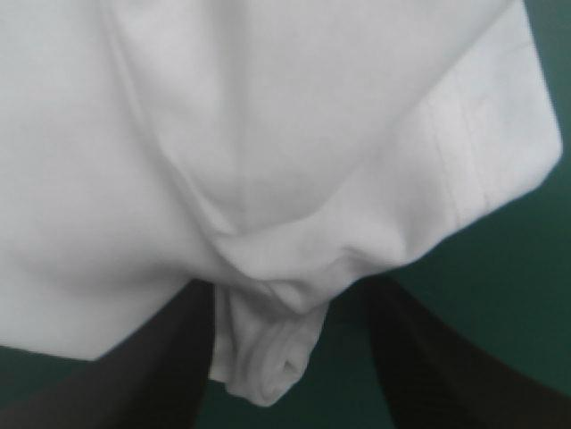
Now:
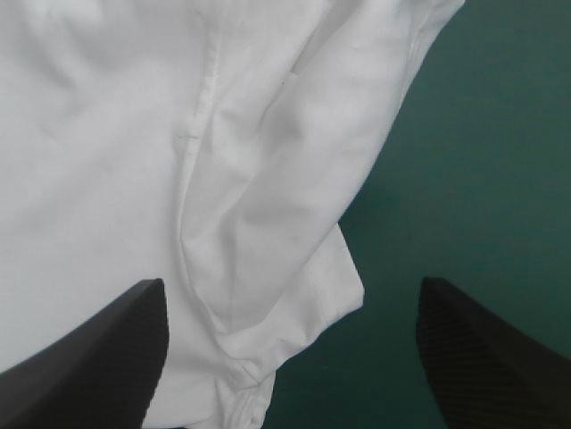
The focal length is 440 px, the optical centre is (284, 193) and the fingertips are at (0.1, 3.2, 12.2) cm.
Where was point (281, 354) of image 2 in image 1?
[349, 273]
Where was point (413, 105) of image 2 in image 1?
out of view
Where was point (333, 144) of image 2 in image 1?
out of view
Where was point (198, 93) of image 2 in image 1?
out of view
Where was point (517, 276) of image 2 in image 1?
out of view
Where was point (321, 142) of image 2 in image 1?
out of view
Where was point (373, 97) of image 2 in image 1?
out of view
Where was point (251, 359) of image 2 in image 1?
[286, 281]
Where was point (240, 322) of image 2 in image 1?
[264, 212]
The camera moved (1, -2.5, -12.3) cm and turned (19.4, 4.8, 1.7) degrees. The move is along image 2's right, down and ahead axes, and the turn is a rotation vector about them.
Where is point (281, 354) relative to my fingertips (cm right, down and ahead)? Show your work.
In image 1: (349, 273)
Lens distortion: small
With the camera's turn undone = (349, 273) rotated by (-19.4, -4.8, -1.7) degrees = (322, 441)
Shift in y = 441 − 354 = 87 px
Pixels from centre = 441 − 193 = 248 px
Depth = (focal length × move down − pixels from centre × move ahead) ÷ shift = (440 × (-2.5) − 248 × (-12.3)) ÷ 87 = (-1100 − (-3050.4)) ÷ 87 = 1950.4 ÷ 87 = 22.4 cm
Right of the camera = (x − centre x) × depth ÷ focal length = (281 − 284) × 22.4 ÷ 440 = -0.2 cm
Down from the camera = (y − centre y) × depth ÷ focal length = (354 − 193) × 22.4 ÷ 440 = 8.2 cm
From the fingertips = (right, down, depth) − fingertips = (-0.2, 8.2, 22.4) − (0.1, 3.2, 12.2) = (-0.3, 5.0, 10.2) cm
Between the fingers? no
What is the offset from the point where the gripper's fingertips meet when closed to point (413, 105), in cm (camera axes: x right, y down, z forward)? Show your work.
In image 1: out of view, so can't triangulate
Depth by eye ≈ 21.1 cm
Right of the camera = (x − centre x) × depth ÷ focal length = (413 − 284) × 21.1 ÷ 440 = 6.2 cm
Down from the camera = (y − centre y) × depth ÷ focal length = (105 − 193) × 21.1 ÷ 440 = -4.2 cm
From the fingertips = (right, down, depth) − fingertips = (6.2, -4.2, 21.1) − (0.1, 3.2, 12.2) = (6.1, -7.4, 8.9) cm
Between the fingers? no
